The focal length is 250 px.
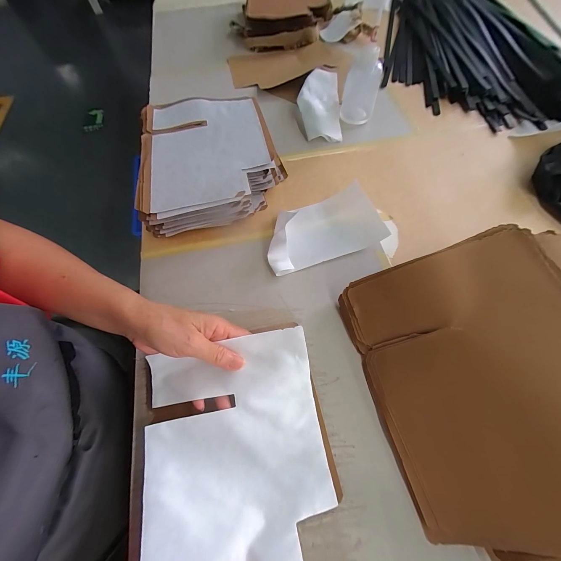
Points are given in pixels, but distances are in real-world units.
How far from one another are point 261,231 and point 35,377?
0.307 m

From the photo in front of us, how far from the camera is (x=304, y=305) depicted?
34.5 centimetres

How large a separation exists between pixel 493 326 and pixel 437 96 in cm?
54.5

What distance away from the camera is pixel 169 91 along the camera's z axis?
59.4 cm

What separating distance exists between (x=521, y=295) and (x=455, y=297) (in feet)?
0.167

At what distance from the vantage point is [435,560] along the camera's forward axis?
0.759ft

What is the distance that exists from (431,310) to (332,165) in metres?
0.316

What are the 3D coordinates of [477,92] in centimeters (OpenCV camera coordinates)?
(40.8, -38.9, 51.2)

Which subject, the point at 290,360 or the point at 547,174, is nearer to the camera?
the point at 290,360

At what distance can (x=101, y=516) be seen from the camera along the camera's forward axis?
26.4 centimetres

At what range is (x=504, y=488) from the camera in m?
0.215

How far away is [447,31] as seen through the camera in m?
0.578

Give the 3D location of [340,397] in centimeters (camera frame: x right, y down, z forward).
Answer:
(7.2, 13.9, 29.5)

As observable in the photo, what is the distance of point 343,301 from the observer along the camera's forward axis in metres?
0.332

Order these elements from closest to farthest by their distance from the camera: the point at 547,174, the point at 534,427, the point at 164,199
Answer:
the point at 534,427 → the point at 164,199 → the point at 547,174

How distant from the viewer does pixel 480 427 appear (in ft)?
0.762

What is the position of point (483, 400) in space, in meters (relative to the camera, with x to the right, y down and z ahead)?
(0.193, 0.114, 0.234)

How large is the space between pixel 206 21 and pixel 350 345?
97.3 cm

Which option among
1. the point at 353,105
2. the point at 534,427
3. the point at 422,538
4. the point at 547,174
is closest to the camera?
the point at 534,427

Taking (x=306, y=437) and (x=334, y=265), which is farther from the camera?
(x=334, y=265)

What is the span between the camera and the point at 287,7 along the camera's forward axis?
659 mm

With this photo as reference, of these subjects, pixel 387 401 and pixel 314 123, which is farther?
pixel 314 123

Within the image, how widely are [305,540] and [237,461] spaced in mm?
97
